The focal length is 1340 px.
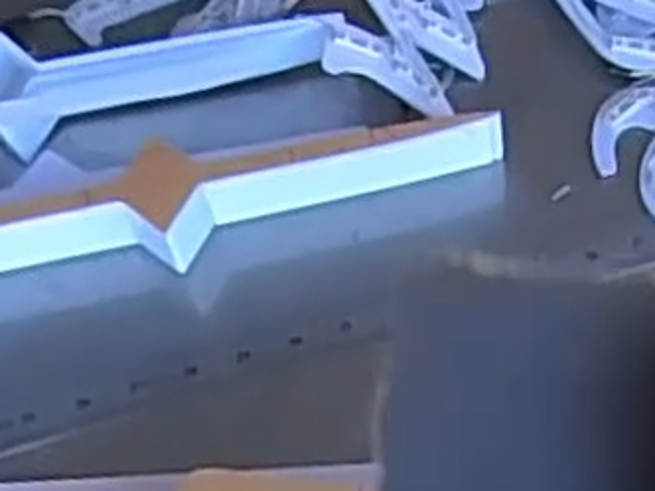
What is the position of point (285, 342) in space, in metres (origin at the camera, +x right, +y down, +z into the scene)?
(-0.019, 0.046, 0.670)

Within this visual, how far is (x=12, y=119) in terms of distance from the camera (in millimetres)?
740

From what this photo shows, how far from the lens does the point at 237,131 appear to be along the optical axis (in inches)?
30.08

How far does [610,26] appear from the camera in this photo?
733mm

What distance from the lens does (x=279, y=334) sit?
67.5 cm

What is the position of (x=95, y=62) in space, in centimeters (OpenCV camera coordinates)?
(-12.2, -9.9, 74.2)

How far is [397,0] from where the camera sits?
735 millimetres

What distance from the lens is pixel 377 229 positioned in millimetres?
699

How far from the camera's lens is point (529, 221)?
0.698 meters

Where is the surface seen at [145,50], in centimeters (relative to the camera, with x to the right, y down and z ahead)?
(-9.7, -10.6, 74.1)

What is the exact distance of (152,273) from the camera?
72.0 cm

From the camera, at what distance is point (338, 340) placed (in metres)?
0.660
